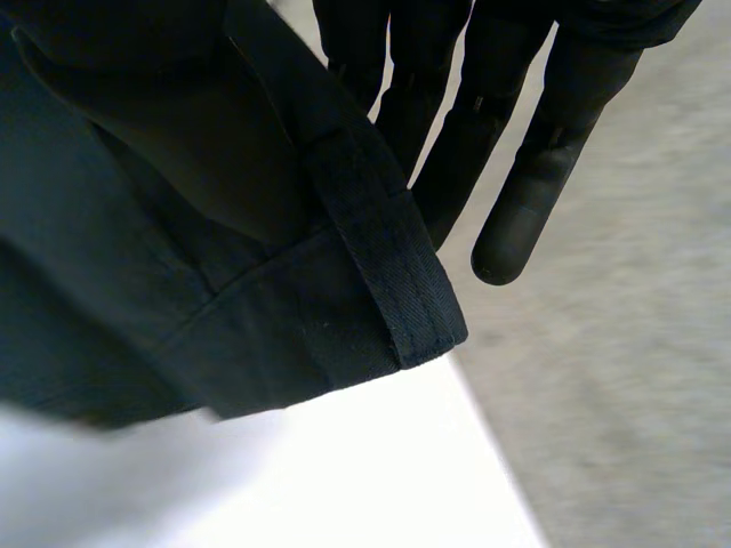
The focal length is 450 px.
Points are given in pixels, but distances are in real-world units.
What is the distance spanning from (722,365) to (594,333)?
13.6 centimetres

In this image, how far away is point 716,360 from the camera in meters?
0.517

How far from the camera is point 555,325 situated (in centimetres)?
61.5

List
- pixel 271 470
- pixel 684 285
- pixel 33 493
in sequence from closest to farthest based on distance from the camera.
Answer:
pixel 33 493 < pixel 271 470 < pixel 684 285

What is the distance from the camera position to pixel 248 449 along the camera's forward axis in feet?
1.110

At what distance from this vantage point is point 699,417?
1.725 ft

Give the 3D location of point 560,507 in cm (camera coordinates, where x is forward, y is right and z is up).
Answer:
(60.9, 27.1, -32.4)

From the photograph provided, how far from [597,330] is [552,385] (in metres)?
0.098

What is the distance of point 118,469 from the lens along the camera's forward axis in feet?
0.871

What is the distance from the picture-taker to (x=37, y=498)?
0.231 meters

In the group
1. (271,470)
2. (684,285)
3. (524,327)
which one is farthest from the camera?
(524,327)

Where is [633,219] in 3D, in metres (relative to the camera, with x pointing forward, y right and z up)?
(0.565, 0.344, 0.064)

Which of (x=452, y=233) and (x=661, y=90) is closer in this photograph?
(x=661, y=90)

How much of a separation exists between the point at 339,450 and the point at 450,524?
17.0 cm

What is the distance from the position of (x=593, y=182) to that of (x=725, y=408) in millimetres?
308

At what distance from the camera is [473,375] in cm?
67.9

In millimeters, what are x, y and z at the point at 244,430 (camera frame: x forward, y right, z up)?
(344, -89, -123)

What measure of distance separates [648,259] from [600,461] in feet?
0.883

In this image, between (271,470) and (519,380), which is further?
(519,380)

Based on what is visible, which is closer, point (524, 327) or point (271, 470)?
point (271, 470)

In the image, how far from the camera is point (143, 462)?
0.911ft

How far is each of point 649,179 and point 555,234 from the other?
12.7 centimetres

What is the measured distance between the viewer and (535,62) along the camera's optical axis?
2.073ft
